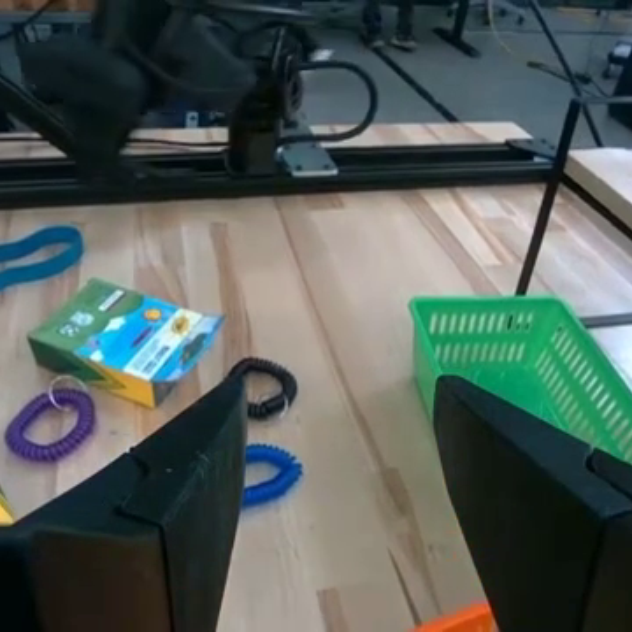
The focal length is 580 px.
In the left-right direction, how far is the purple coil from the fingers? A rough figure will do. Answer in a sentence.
Seen from the wrist camera, the purple coil is offset from the fingertips by 16 centimetres left.
